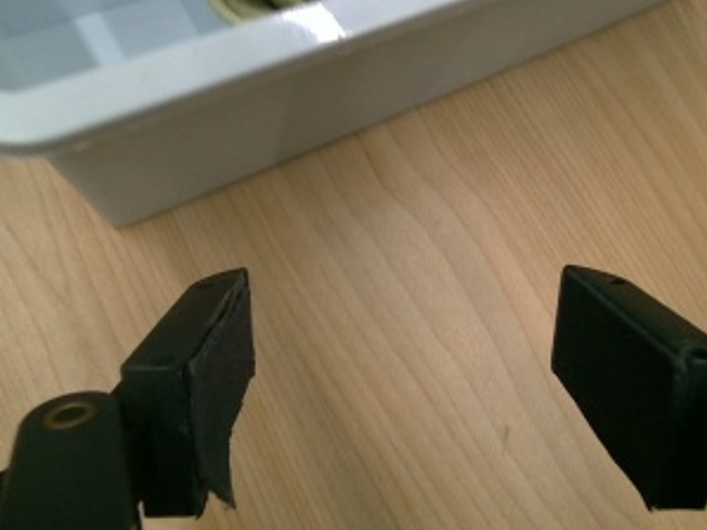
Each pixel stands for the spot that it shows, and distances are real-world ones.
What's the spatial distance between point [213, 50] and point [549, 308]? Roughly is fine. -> ~6 inches
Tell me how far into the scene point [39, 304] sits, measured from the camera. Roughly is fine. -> ~6 inches
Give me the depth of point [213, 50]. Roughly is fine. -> ~4 inches
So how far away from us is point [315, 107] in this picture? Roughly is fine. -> ~6 inches
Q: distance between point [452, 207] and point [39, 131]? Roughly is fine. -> ~5 inches
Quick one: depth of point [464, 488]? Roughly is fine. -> ~6 inches
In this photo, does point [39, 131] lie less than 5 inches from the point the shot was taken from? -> yes
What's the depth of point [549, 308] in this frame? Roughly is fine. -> ~7 inches
